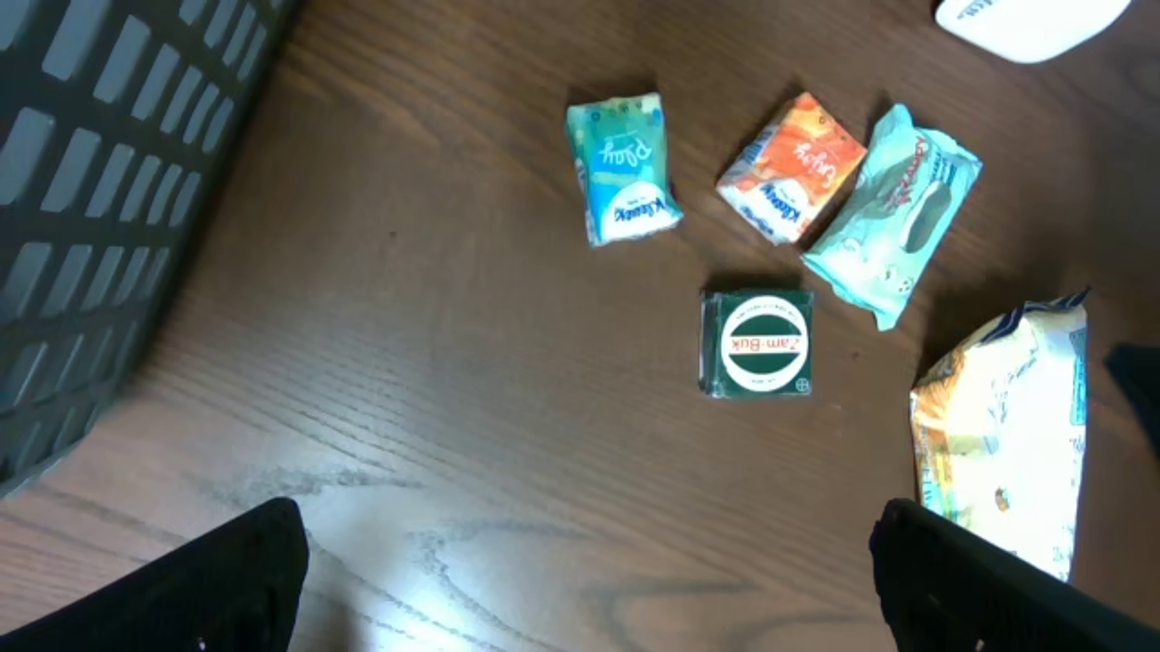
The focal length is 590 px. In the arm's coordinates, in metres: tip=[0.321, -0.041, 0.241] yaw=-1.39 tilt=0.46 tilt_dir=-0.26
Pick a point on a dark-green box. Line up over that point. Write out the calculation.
Dark-green box: at (754, 319)
Going straight down, the gripper lands at: (492, 366)
Error right in the picture: about 0.148 m
Error up in the picture: about 0.030 m
Picture right, in the arm's axes = (cos(yaw), sin(yaw)) = (cos(-1.39), sin(-1.39)) = (0.180, -0.984)
Picture up, in the arm's axes = (-sin(yaw), cos(yaw)) = (0.984, 0.180)
Move = error right * picture right + error up * picture up = 0.148 * (0.180, -0.984) + 0.030 * (0.984, 0.180) = (0.056, -0.140) m
New position = tip + move = (0.321, -0.041) + (0.056, -0.140) = (0.377, -0.181) m
Distance to move = sqrt(0.056^2 + (-0.140)^2) = 0.151 m
Lined up before the move (within 0.02 m)? 0.151 >= 0.02, so no
